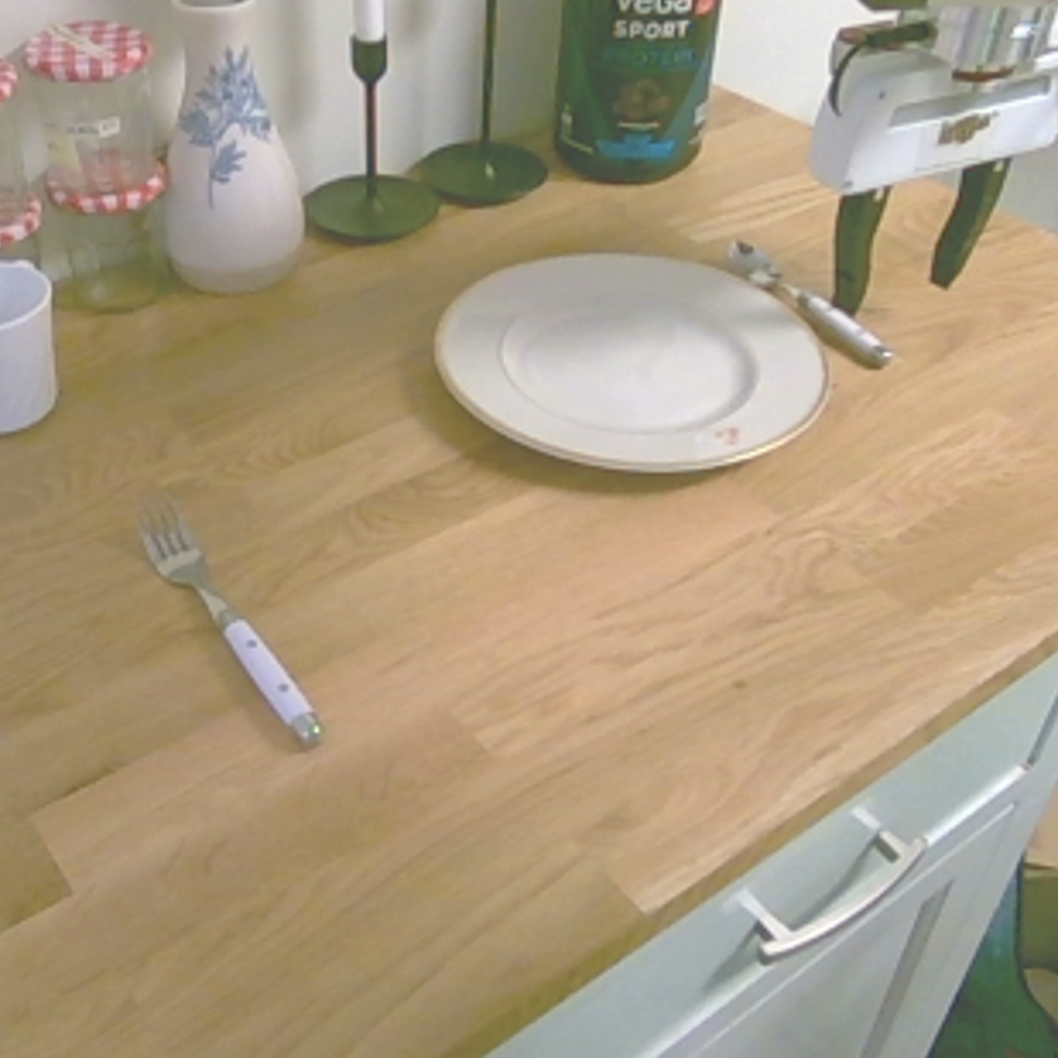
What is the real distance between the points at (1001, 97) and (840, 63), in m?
0.137
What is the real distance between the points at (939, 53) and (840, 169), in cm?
8.6
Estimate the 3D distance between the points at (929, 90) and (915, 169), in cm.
5.1
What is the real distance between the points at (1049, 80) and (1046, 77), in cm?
0.4
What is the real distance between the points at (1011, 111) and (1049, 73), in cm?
3.4
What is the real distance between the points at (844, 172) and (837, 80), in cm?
5.6
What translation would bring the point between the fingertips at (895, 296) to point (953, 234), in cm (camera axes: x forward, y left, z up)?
-0.8, -3.6, 4.1
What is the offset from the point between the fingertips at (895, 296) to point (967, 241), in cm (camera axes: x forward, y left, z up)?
-1.3, -4.4, 3.6
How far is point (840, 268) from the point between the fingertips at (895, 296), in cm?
6.1
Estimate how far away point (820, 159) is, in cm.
82.0
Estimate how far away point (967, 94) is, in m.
0.831
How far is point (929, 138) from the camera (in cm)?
83.2
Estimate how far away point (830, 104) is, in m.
0.800
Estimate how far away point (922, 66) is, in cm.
80.2
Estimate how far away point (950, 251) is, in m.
0.924
